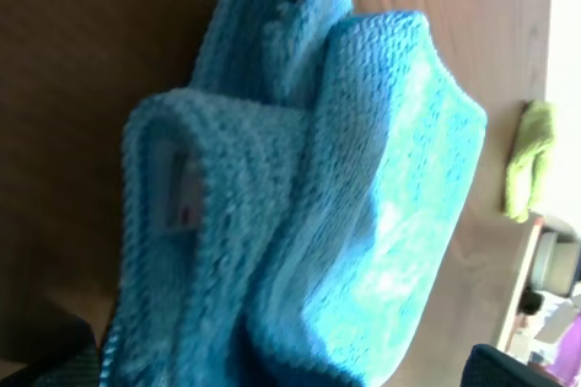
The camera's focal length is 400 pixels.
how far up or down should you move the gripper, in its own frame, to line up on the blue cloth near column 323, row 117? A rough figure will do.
up by 5 cm
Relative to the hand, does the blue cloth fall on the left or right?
right
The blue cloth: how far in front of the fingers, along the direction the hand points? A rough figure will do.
approximately 2 cm
